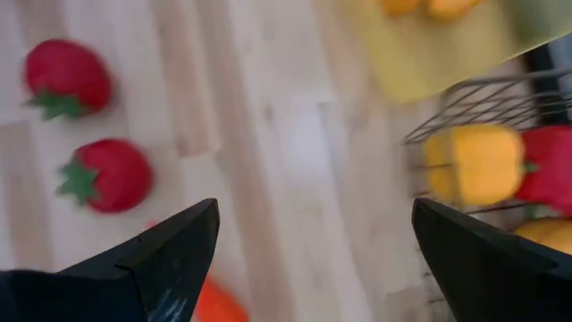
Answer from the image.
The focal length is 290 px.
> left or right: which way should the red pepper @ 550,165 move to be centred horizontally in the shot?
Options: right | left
left
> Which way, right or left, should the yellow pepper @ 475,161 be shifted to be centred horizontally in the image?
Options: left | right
left
